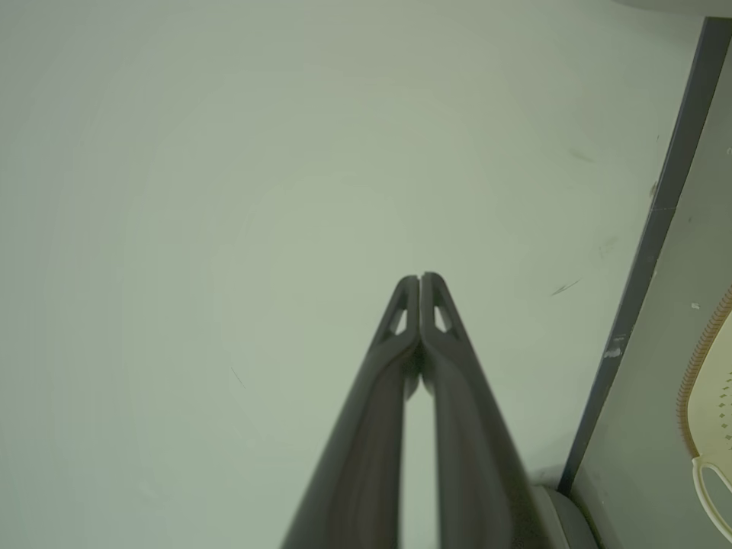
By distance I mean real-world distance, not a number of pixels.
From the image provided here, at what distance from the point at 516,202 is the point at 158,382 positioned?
2.299 feet

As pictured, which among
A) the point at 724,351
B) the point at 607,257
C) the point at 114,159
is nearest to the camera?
the point at 724,351

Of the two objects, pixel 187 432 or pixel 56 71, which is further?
pixel 187 432

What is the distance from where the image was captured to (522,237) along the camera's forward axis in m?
0.614

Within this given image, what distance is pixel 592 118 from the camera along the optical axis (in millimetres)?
495

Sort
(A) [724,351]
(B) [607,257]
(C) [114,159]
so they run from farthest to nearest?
(B) [607,257]
(C) [114,159]
(A) [724,351]

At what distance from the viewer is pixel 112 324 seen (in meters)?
0.651

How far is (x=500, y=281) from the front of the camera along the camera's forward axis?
2.214ft

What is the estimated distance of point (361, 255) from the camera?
24.44 inches

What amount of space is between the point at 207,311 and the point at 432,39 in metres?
0.532

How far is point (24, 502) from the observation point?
73.6cm

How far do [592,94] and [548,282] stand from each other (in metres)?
0.331

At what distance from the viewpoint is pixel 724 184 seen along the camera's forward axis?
45.1 cm

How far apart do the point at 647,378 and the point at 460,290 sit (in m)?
0.396

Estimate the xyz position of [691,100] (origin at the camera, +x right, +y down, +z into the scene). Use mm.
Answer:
(454, -245, 475)

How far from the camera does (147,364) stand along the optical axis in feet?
2.285

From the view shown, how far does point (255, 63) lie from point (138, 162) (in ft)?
0.646

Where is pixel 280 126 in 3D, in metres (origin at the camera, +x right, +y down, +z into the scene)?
(-0.106, -0.188, 0.489)

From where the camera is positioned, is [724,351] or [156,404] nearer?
[724,351]

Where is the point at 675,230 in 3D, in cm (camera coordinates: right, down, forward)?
(49.0, -7.0, 55.1)

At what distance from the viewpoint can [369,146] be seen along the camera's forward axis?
0.509 meters

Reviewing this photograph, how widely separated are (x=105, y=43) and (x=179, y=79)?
7.6 centimetres

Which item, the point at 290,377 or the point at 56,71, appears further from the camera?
the point at 290,377
